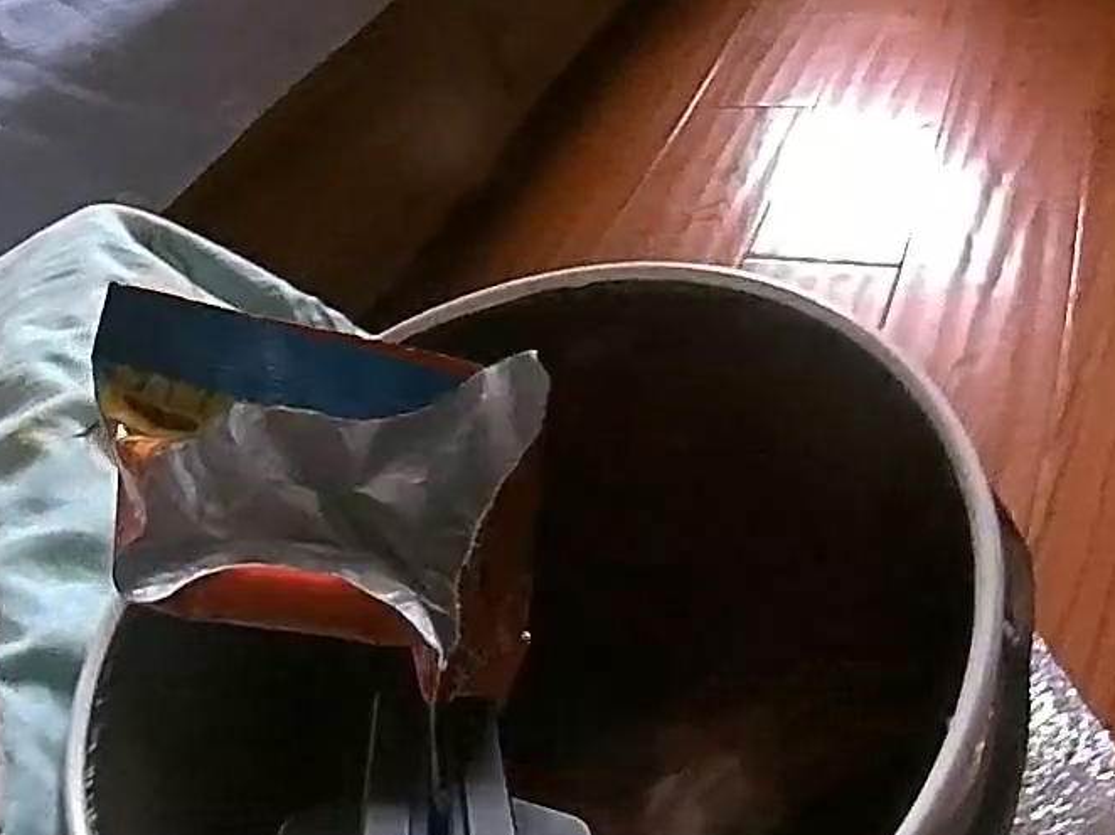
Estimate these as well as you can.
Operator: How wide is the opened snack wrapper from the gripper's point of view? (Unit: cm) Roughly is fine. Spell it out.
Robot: Five centimetres
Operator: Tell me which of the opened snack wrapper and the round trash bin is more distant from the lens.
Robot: The round trash bin
